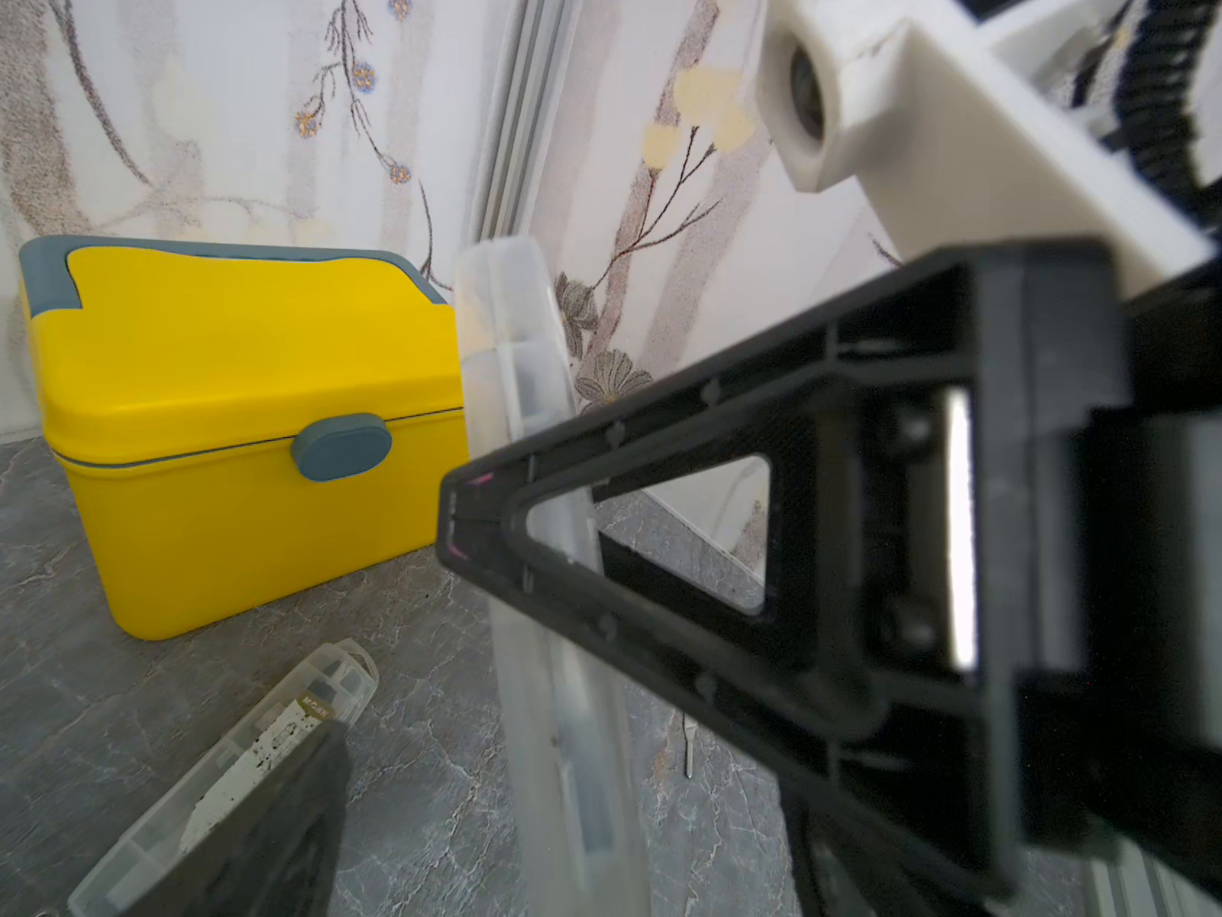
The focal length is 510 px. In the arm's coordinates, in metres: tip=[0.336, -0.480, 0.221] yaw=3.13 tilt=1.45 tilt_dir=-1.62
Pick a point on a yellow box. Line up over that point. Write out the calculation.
Yellow box: at (237, 371)
Going straight down, the gripper lands at: (563, 744)
Gap right in the picture: about -0.134 m
Gap up in the picture: about 0.152 m
Picture right, in the arm's axes = (cos(yaw), sin(yaw)) = (cos(3.13), sin(3.13)) = (-1.000, 0.012)
Picture up, in the arm's axes = (-sin(yaw), cos(yaw)) = (-0.012, -1.000)
Move = gap right * picture right + gap up * picture up = -0.134 * (-1.000, 0.012) + 0.152 * (-0.012, -1.000) = (0.132, -0.154) m
Goal = tip + move = (0.336, -0.480) + (0.132, -0.154) = (0.468, -0.634) m
Distance to move = sqrt(0.132^2 + (-0.154)^2) = 0.203 m
Lined up before the move (within 0.02 m)? 0.203 >= 0.02, so no
